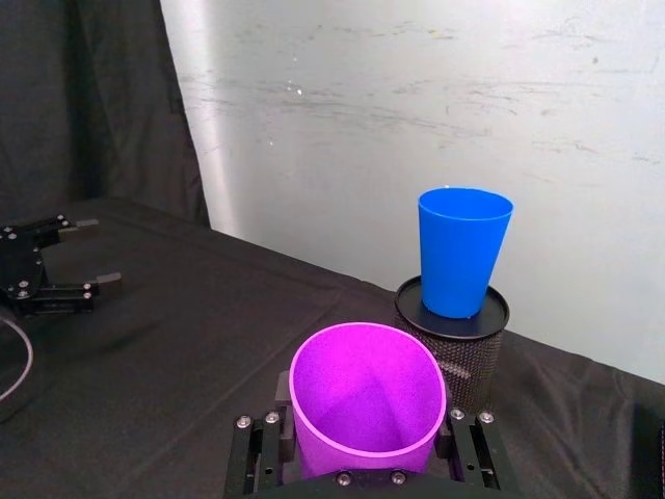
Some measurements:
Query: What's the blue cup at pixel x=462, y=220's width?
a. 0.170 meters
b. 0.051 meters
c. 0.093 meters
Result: b
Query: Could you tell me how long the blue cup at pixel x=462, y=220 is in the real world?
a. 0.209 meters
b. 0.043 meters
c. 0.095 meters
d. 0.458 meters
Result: c
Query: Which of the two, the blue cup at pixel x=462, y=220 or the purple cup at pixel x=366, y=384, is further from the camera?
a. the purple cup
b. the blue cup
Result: b
